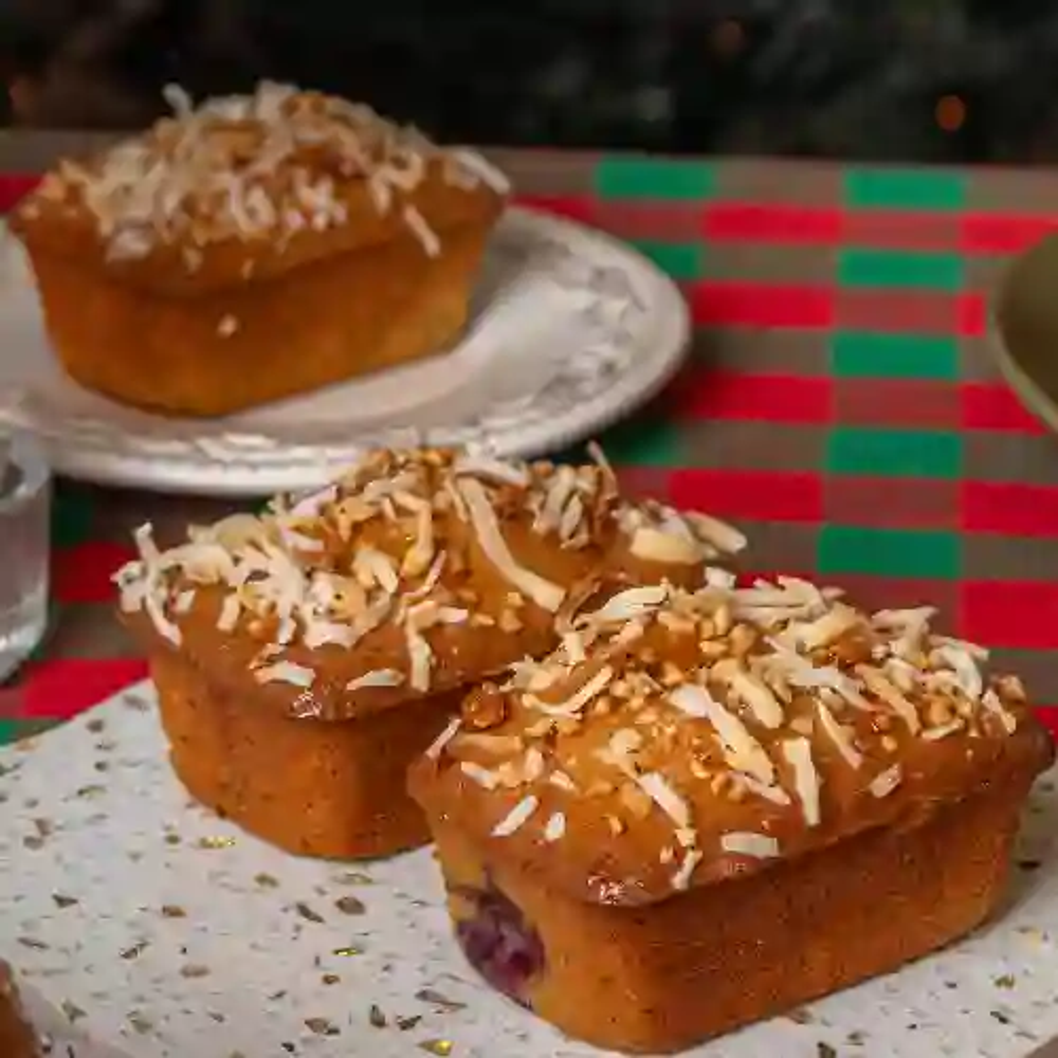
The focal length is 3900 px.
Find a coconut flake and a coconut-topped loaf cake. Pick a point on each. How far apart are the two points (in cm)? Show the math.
Coconut flake: pixel (502, 549), depth ≈ 60.0 cm
Coconut-topped loaf cake: pixel (375, 625), depth ≈ 58.4 cm
Difference in the image plane ≈ 2.2 cm
Depth difference = 60.0 − 58.4 = 1.6 cm
Distance = √(difference in the image plane² + depth difference²) = √(2.2² + 1.6²) = 2.7 cm
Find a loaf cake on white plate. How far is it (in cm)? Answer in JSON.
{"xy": [257, 250], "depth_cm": 75.9}
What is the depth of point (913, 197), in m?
0.911
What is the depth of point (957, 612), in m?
0.691
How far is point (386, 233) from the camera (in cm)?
78.0
